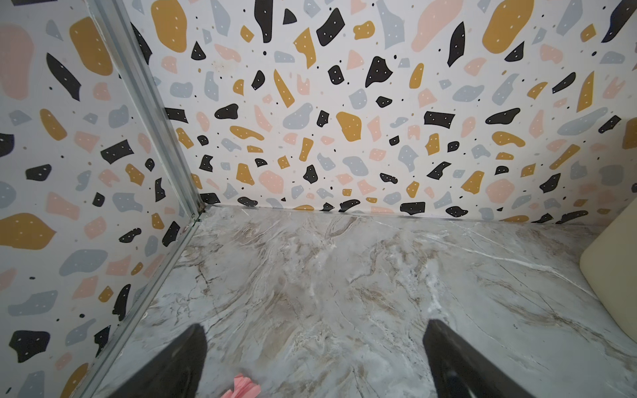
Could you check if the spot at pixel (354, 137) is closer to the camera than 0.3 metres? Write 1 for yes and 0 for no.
0
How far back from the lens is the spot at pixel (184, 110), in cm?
42.6 centimetres
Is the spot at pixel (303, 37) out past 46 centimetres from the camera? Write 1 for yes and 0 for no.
0
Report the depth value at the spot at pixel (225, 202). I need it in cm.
56.2 centimetres
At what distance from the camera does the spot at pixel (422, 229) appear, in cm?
47.8 centimetres
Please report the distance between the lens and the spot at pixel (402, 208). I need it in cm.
53.3 centimetres
